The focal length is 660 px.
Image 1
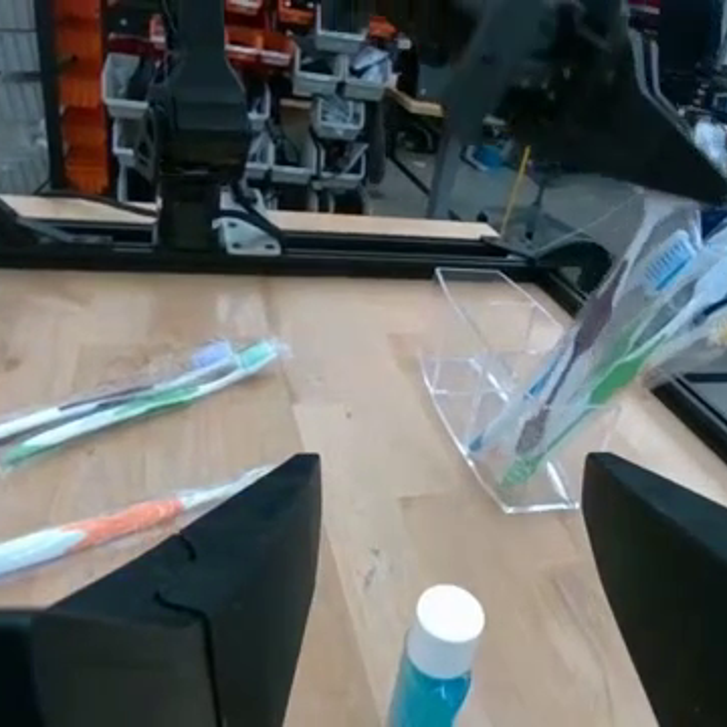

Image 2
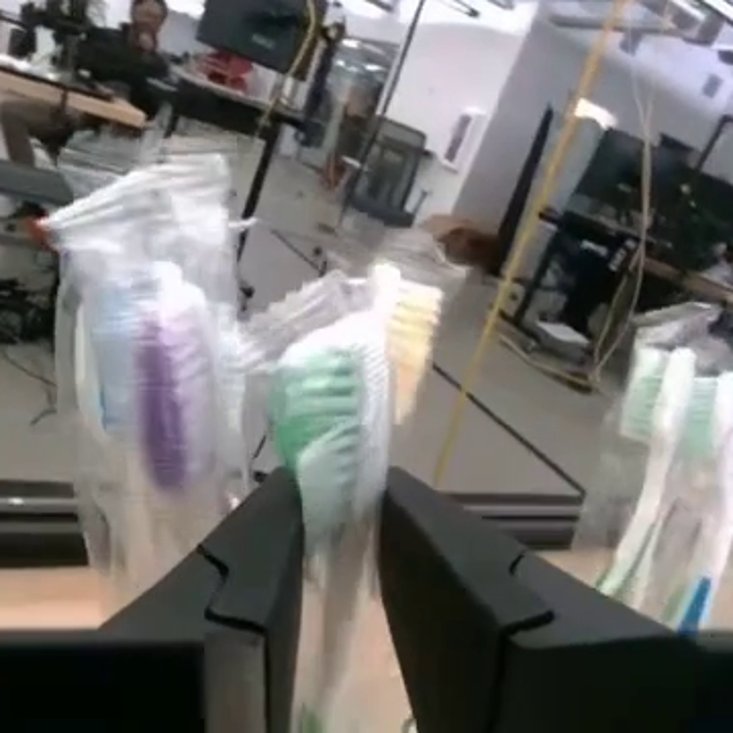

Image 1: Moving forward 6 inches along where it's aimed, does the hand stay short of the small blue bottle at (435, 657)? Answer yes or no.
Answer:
no
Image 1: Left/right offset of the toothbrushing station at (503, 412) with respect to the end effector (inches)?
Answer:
2.3 inches to the right
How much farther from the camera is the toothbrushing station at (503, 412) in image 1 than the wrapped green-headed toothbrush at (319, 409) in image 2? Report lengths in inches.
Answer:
11.9 inches
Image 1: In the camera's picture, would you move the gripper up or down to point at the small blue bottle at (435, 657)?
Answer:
down
